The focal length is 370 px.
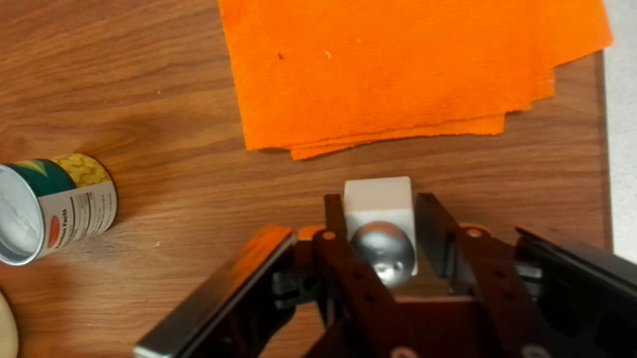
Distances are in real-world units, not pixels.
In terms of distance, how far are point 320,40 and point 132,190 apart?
17.7 centimetres

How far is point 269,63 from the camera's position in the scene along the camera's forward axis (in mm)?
211

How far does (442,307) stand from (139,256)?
0.836ft

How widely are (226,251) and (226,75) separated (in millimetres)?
120

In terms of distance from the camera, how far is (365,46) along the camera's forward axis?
7.75 inches

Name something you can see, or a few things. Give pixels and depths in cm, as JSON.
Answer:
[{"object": "salt cellar", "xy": [378, 194], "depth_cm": 17.2}]

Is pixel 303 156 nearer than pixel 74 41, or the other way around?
pixel 303 156

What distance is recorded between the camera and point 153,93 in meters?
0.250

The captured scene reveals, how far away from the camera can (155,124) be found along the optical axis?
0.834 ft

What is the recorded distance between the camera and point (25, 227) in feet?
0.770

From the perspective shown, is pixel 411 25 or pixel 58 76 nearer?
pixel 411 25

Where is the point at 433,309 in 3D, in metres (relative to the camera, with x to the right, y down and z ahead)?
(0.029, 0.033, 0.094)

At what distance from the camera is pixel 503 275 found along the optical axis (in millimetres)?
98

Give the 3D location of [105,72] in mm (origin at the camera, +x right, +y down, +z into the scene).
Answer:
(-151, -76, 258)

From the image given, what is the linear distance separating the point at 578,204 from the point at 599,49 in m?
0.076

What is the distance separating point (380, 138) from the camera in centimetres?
20.7

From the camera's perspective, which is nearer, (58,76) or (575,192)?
(575,192)

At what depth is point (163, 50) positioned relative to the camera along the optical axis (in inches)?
9.49
